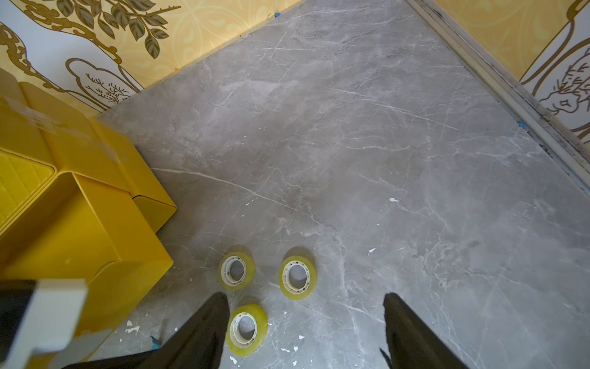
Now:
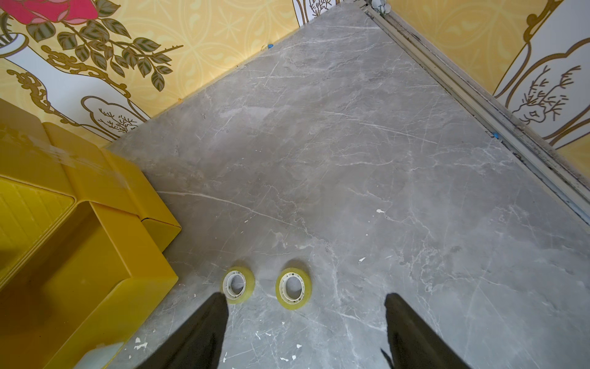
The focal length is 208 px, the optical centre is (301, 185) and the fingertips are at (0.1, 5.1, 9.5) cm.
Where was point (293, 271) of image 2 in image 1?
[297, 259]
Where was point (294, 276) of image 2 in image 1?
[299, 265]
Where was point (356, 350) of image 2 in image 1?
[363, 344]
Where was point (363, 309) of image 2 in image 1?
[371, 302]
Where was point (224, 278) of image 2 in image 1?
[222, 263]
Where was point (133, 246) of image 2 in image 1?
[122, 225]
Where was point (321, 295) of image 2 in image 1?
[327, 285]
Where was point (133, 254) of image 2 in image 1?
[123, 234]
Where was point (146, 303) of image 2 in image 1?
[137, 287]
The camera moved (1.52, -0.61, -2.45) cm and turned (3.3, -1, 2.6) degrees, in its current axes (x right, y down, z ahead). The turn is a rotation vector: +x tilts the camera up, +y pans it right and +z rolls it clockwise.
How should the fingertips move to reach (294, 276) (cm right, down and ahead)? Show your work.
Same point in image 1: (299, 265)
Lens distortion: small, but non-square pixels can throw off triangulation
Depth by eye ~ 28.3 cm
Right of the camera ~ -0.9 cm
Down from the camera ~ 11.5 cm
From the fingertips = (right, down, depth) - fingertips = (-0.9, 11.5, 28.3) - (0.1, 5.1, 9.5) = (-1.0, 6.4, 18.8) cm
Between the fingers? no
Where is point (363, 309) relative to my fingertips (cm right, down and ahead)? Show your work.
Same point in image 1: (371, 302)
Lens distortion: small
Corrected for the turn = (371, 302) rotated by (-3.3, 1, -2.6) degrees = (383, 316)
Shift in x = 383 - 363 = 20 px
Pixels from centre = 383 - 301 = 82 px
Depth = (focal length * move right - pixels from centre * move ahead) / shift = (208 * 1.52 - 82 * (-2.45)) / 20 = (316.16 - (-200.9)) / 20 = 517.06 / 20 = 25.9 cm
Right of the camera ~ 7.8 cm
Down from the camera ~ 14.3 cm
From the fingertips = (right, down, depth) - fingertips = (7.8, 14.3, 25.9) - (0.1, 5.1, 9.5) = (7.7, 9.2, 16.4) cm
Between the fingers? no
